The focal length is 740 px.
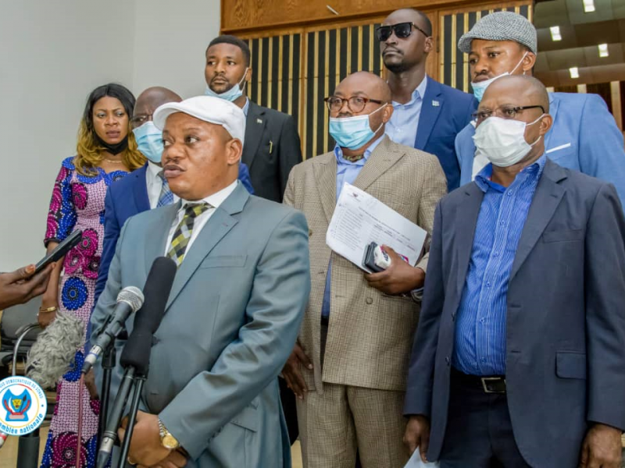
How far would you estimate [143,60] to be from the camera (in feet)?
24.0

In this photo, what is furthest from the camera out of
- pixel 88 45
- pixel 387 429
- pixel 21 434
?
pixel 88 45

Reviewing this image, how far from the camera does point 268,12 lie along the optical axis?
6742mm

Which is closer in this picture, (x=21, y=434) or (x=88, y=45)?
(x=21, y=434)

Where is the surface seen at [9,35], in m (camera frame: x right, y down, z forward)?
(-2.52, -1.65, 6.18)

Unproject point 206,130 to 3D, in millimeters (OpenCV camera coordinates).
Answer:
(-321, -314, 2250)

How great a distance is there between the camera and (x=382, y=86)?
3064mm

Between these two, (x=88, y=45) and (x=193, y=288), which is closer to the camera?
(x=193, y=288)

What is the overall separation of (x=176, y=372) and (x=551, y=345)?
1.04 meters

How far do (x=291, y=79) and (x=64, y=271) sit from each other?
12.2 ft

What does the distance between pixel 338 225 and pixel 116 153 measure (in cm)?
148

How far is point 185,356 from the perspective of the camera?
2023 millimetres

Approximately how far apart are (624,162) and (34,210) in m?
5.20

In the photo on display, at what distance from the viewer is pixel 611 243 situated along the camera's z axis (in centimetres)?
209

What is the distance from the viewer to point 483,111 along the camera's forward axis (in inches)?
96.5

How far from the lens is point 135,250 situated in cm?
226

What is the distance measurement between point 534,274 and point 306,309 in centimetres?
92

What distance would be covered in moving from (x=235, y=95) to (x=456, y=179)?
3.98 ft

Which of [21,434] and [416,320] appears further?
[416,320]

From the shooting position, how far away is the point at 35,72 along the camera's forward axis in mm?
6441

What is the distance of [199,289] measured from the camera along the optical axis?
2.08 metres

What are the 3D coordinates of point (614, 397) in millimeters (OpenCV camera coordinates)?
(806, 437, 1982)

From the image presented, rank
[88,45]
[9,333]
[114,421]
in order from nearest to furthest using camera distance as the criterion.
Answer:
[114,421] → [9,333] → [88,45]
